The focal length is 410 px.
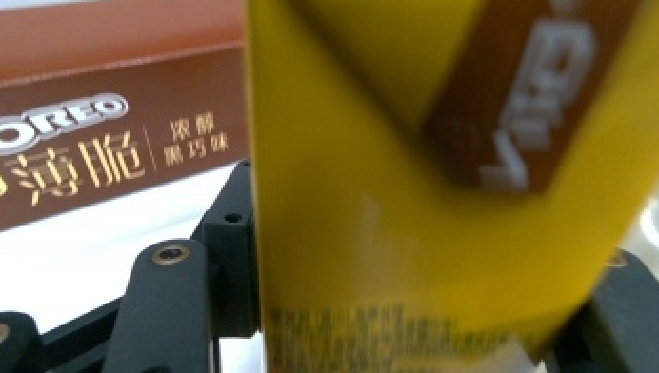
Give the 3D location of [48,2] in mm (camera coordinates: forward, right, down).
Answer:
(147, -99, -65)

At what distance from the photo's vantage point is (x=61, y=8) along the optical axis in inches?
5.81

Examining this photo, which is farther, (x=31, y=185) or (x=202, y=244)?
(x=31, y=185)

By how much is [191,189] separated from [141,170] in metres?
0.02

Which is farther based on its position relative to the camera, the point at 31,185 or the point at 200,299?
the point at 31,185

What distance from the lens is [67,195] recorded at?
0.14 m

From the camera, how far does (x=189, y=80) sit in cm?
13.8

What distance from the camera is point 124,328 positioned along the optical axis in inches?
2.26

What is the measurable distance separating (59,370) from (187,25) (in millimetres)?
144

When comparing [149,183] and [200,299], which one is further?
[149,183]

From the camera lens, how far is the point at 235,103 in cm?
15.3

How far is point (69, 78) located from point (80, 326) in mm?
81

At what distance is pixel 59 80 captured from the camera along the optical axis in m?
0.12

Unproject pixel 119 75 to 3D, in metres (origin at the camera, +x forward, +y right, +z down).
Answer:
(0.126, -0.063, -0.034)

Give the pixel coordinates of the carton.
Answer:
(429, 168)

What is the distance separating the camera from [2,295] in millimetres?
128

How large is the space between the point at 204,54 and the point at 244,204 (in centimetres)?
6.9

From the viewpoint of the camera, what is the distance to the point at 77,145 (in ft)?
0.44
